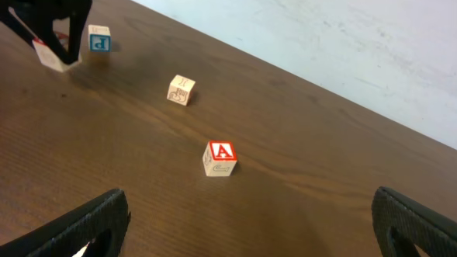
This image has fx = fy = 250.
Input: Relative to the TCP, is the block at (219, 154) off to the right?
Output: No.
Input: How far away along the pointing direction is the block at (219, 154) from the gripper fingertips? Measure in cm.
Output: 17.2
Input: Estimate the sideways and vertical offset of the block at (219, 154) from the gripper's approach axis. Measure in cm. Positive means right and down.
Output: -3.1, 8.9
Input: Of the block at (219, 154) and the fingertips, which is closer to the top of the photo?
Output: The block at (219, 154).
